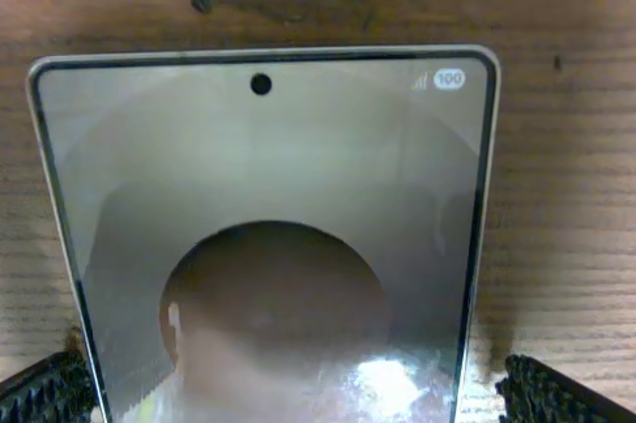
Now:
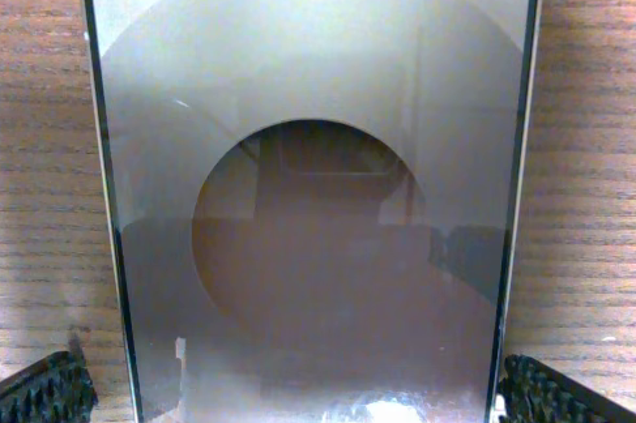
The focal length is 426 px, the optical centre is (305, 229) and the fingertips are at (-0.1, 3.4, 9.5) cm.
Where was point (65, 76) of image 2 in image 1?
[26, 169]
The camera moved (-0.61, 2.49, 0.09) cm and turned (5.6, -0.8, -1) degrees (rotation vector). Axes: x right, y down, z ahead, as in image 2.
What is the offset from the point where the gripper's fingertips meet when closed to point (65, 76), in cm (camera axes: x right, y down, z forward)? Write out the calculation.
Match in image 1: (26, 169)
Lens distortion: small
With the camera's turn undone = (26, 169) rotated by (-5.6, 0.8, 1) degrees = (38, 207)
Shift in y = 207 − 76 = 131 px
Pixels from centre = 207 − 229 = -22 px
Depth = (focal length × move down − pixels from centre × move ahead) / shift = (426 × 2.49 − (-22) × 0.09) / 131 = (1060.74 − (-1.98)) / 131 = 1062.72 / 131 = 8.1 cm
Right of the camera = (x − centre x) × depth / focal length = (65 − 305) × 8.1 / 426 = -4.6 cm
Down from the camera = (y − centre y) × depth / focal length = (76 − 229) × 8.1 / 426 = -2.9 cm
From the fingertips = (right, down, depth) − fingertips = (-4.6, -2.9, 8.1) − (-0.1, 3.4, 9.5) = (-4.5, -6.3, -1.4) cm
Would closing now pinch that exact spot? no
